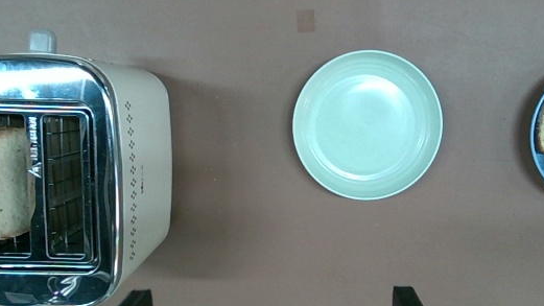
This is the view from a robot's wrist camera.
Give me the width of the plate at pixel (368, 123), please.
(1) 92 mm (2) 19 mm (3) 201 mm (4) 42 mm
3
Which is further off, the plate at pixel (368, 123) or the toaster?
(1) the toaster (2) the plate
2
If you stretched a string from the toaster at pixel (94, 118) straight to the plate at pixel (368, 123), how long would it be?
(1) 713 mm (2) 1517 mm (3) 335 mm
3
